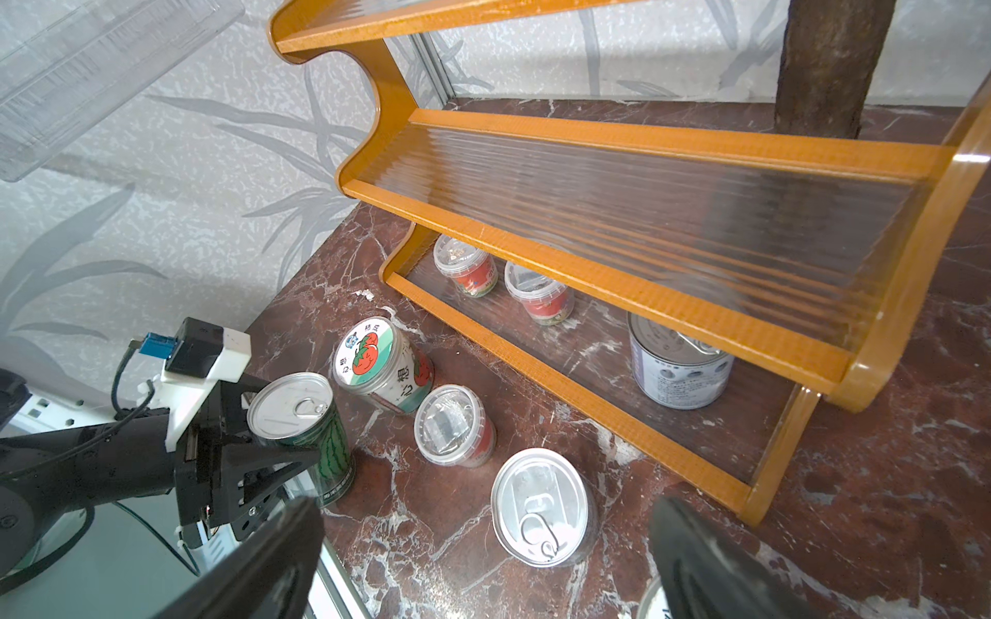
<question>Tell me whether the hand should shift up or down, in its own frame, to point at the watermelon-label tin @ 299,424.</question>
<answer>Move down.</answer>
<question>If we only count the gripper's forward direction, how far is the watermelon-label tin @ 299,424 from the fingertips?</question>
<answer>Close to 0.181 m.</answer>
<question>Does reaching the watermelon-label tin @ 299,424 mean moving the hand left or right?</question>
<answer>Left!</answer>
